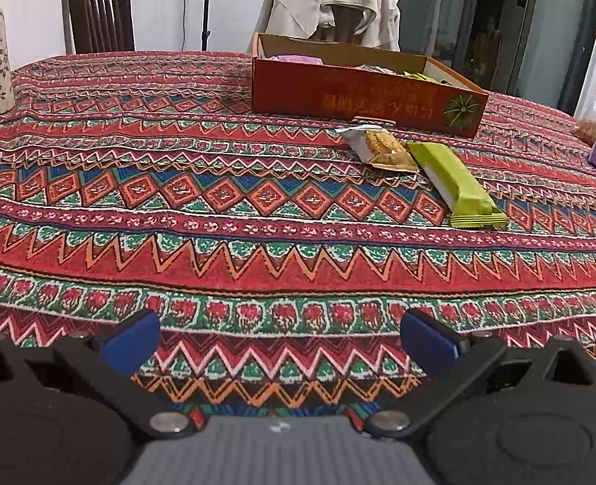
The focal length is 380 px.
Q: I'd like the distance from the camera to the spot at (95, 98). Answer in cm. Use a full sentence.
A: The spot at (95, 98) sits 44.3 cm from the camera.
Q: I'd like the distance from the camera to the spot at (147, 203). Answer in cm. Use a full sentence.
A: The spot at (147, 203) sits 27.4 cm from the camera.
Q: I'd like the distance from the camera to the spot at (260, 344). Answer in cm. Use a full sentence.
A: The spot at (260, 344) sits 19.2 cm from the camera.
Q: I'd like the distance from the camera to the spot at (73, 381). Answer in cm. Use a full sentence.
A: The spot at (73, 381) sits 7.6 cm from the camera.
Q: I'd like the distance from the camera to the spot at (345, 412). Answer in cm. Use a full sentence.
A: The spot at (345, 412) sits 16.6 cm from the camera.
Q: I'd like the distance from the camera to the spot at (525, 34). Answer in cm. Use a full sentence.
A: The spot at (525, 34) sits 189.5 cm from the camera.
